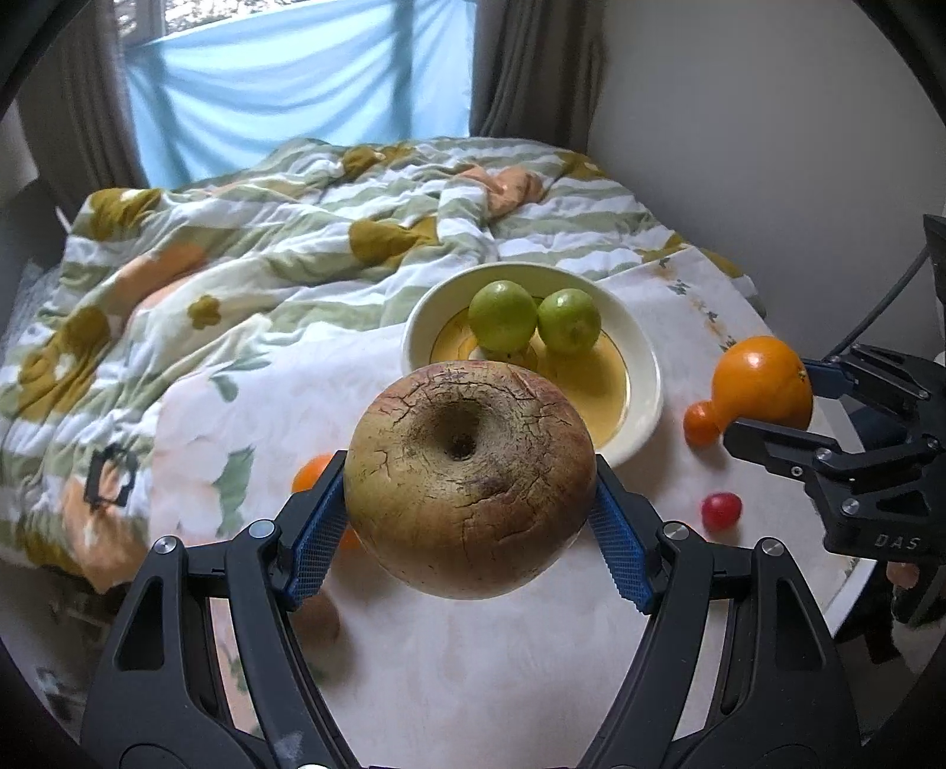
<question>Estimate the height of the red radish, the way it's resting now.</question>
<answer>roughly 0.023 meters</answer>
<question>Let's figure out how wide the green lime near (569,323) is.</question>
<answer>roughly 0.050 meters</answer>
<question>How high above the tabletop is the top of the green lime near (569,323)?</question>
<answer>roughly 0.056 meters</answer>
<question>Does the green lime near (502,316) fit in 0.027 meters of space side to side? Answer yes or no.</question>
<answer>no</answer>
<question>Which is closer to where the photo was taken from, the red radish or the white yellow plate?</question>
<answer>the red radish</answer>
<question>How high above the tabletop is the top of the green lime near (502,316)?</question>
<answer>roughly 0.057 meters</answer>
